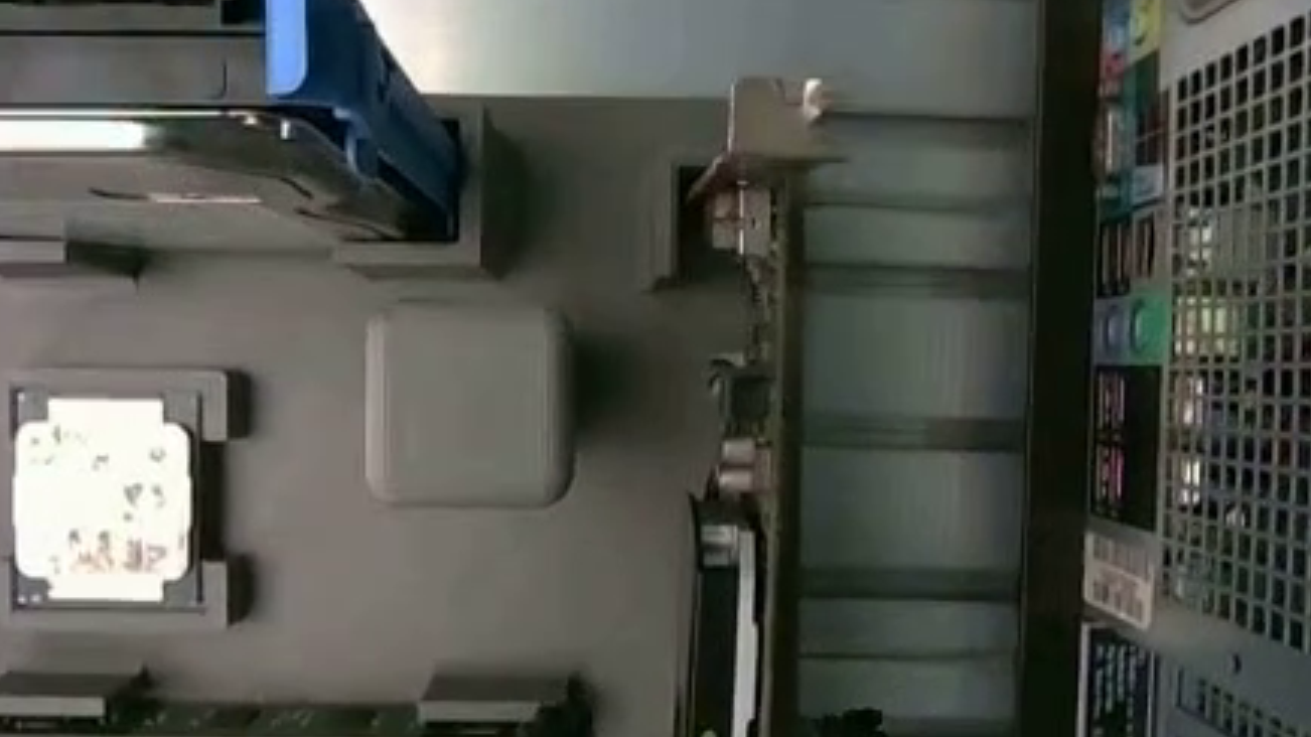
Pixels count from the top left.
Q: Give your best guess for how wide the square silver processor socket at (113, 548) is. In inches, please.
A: roughly 2 inches
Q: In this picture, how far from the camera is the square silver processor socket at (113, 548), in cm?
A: roughly 30 centimetres
